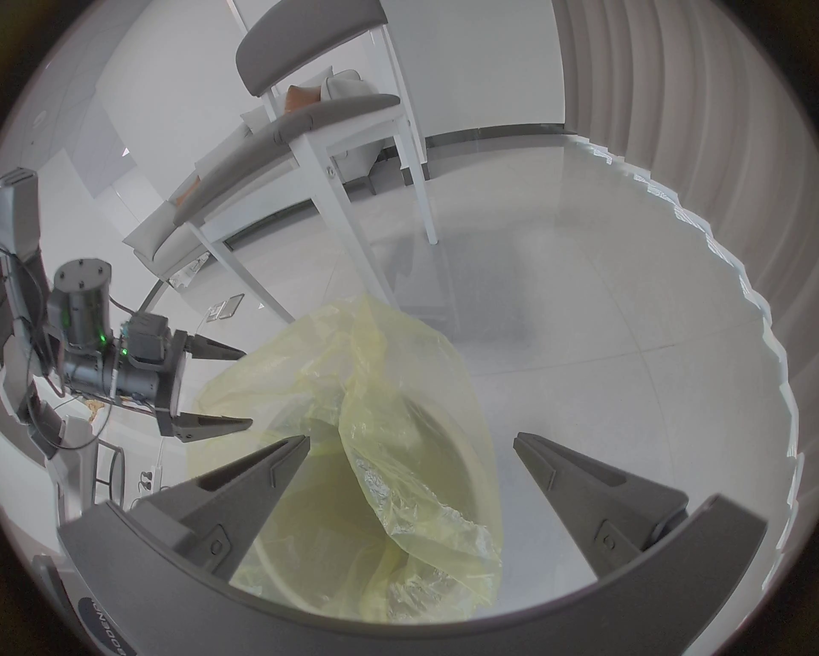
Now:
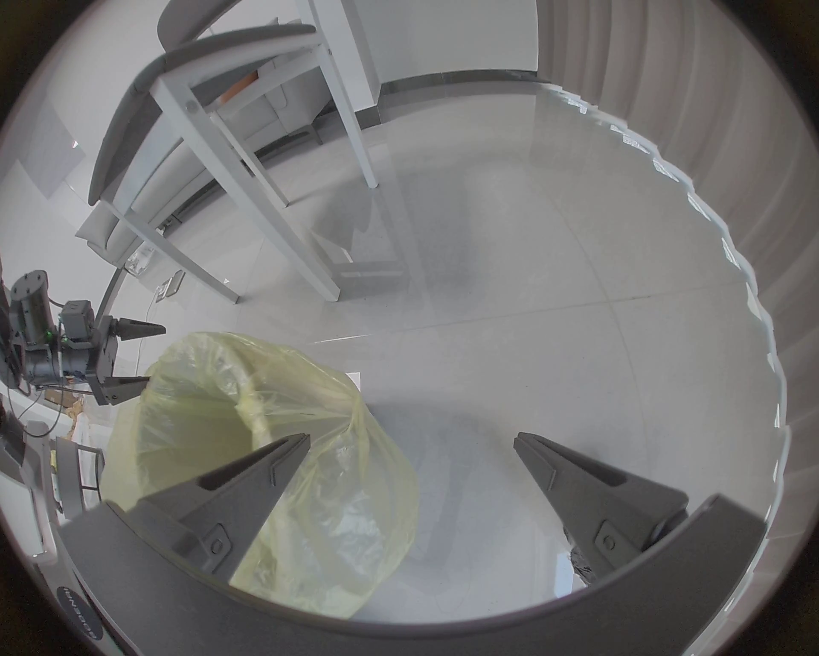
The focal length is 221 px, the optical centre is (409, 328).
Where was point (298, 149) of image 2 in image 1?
[352, 196]
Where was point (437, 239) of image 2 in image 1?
[497, 296]
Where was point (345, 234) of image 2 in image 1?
[412, 285]
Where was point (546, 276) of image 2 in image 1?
[590, 331]
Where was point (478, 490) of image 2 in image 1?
[537, 511]
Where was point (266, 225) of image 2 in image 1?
[373, 281]
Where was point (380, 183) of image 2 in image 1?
[439, 239]
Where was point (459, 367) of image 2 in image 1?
[522, 408]
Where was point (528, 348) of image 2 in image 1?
[577, 392]
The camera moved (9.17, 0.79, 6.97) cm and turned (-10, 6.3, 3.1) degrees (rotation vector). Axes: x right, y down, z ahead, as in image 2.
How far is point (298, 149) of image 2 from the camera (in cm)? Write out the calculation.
Same point in image 1: (352, 196)
Lens distortion: too large to triangulate
Depth ≈ 92.9 cm
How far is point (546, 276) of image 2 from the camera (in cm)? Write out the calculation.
Same point in image 1: (590, 331)
Lens distortion: too large to triangulate
Depth ≈ 35.6 cm
